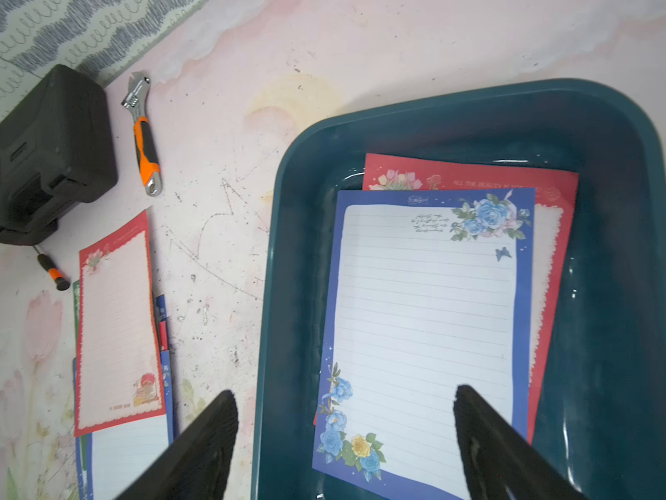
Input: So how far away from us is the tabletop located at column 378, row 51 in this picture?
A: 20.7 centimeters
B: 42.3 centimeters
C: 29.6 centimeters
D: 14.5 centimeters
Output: C
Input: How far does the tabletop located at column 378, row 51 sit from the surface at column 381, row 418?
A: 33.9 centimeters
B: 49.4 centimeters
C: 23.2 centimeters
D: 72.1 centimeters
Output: A
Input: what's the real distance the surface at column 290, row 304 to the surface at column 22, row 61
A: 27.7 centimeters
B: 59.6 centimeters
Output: B
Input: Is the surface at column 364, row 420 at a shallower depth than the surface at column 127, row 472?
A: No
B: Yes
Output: B
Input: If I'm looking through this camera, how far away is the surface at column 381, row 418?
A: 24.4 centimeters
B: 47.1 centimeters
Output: A
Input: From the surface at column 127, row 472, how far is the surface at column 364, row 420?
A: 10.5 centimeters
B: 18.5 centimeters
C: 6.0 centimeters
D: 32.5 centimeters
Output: D
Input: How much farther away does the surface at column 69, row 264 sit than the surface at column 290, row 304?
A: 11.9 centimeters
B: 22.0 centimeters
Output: B
